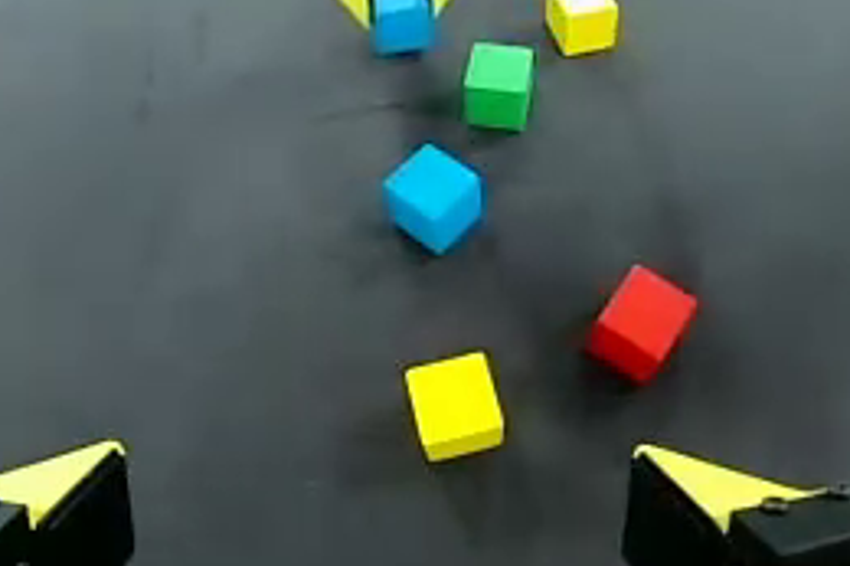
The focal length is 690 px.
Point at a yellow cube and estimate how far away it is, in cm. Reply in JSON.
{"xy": [456, 404], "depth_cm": 24.2}
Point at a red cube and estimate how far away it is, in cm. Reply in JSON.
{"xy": [639, 325], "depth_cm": 24.6}
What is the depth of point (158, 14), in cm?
44.3
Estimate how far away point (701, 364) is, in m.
0.261
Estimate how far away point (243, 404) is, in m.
0.284
